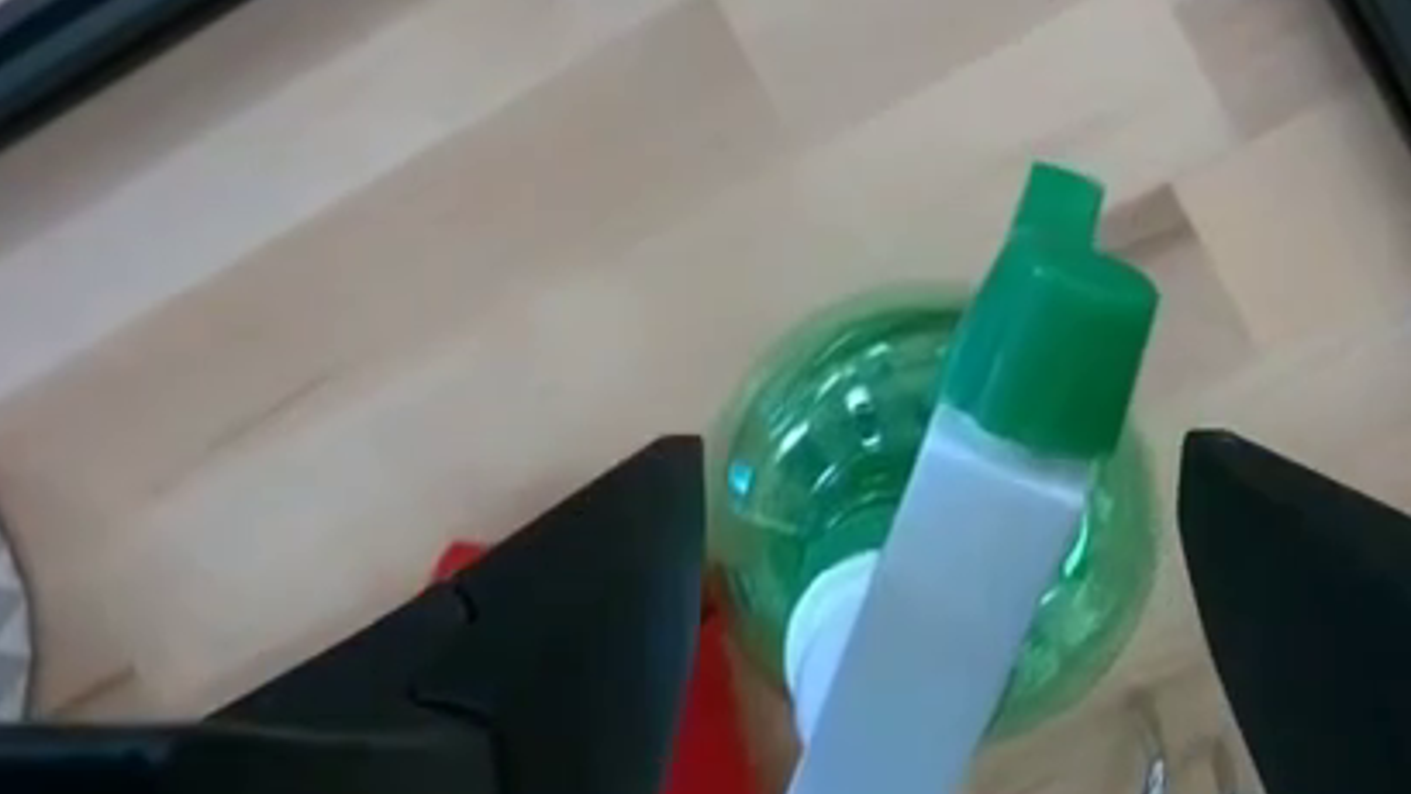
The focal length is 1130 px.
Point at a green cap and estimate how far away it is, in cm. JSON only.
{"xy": [1053, 329], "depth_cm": 8.5}
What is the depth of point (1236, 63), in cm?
24.3
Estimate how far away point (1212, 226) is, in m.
0.245
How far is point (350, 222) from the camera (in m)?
0.268
